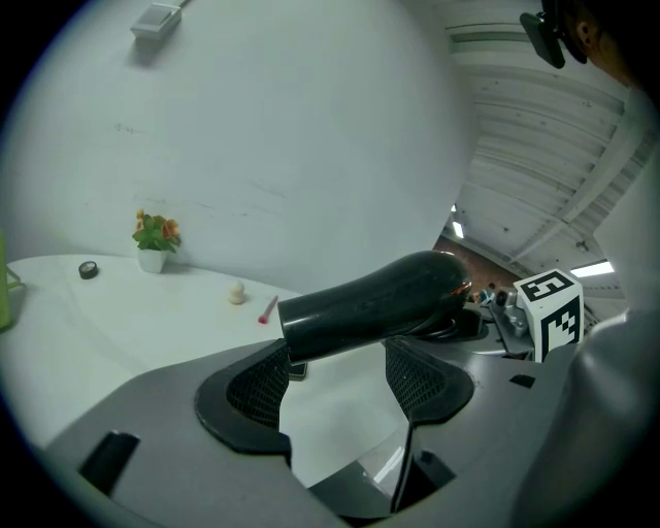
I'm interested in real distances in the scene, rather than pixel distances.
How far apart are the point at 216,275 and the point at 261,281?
0.15 m

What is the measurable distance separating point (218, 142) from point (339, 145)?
350 mm

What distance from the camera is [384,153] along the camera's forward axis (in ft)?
1.76

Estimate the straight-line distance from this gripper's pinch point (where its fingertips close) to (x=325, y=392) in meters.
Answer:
0.23

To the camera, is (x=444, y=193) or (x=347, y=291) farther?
(x=444, y=193)

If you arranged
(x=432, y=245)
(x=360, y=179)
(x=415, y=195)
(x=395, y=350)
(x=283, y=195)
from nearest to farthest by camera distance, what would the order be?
(x=395, y=350), (x=283, y=195), (x=360, y=179), (x=415, y=195), (x=432, y=245)

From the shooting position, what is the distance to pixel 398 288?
0.10 meters

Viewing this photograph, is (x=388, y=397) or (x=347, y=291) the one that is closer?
(x=347, y=291)

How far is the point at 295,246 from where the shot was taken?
530 mm

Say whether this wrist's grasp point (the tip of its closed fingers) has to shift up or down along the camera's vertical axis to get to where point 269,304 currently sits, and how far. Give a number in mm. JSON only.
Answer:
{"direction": "down", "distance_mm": 51}

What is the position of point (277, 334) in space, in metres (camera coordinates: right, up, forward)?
(-0.126, -0.154, 0.320)

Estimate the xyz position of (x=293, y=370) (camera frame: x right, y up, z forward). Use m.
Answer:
(-0.073, -0.185, 0.240)

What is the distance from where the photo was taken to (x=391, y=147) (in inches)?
21.35

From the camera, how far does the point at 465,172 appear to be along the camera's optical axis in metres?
1.13

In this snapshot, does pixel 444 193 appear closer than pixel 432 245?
Yes

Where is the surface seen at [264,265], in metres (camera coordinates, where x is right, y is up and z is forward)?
(-0.233, 0.000, 0.494)

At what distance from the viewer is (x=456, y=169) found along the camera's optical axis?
979 millimetres

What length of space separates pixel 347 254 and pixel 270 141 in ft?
1.68

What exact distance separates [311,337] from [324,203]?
494 millimetres

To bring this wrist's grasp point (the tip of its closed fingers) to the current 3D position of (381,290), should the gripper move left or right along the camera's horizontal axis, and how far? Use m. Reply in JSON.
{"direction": "right", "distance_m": 0.022}

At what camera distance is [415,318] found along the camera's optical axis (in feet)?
0.32

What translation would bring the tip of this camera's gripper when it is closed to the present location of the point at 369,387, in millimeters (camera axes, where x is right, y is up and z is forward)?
(68, -211, 175)

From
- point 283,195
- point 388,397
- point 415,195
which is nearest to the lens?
point 388,397

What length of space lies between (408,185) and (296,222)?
629mm

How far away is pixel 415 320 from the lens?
0.319 feet

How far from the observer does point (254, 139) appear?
30.3 centimetres

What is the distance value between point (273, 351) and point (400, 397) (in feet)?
0.24
